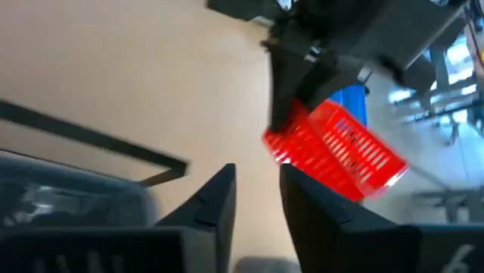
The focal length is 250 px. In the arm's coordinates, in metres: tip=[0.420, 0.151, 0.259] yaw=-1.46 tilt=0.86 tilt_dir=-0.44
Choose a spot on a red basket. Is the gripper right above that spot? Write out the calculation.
Red basket: pixel (323, 142)
Where the gripper would land: (144, 207)
Gap right in the image ≈ 0.085 m
Gap up in the image ≈ 0.042 m
Image right, in the arm's axes = (cos(yaw), sin(yaw)) = (cos(-1.46), sin(-1.46)) = (0.111, -0.994)
Image up, in the arm's axes = (-sin(yaw), cos(yaw)) = (0.994, 0.111)
Move = gap right × image right + gap up × image up = 0.085 × (0.111, -0.994) + 0.042 × (0.994, 0.111) = (0.051, -0.080) m
New position = tip + move = (0.420, 0.151) + (0.051, -0.080) = (0.471, 0.071) m
Length of the move = √(0.051² + (-0.080)²) = 0.095 m
Lined up (within 0.02 m)? 0.095 ≥ 0.02, so no
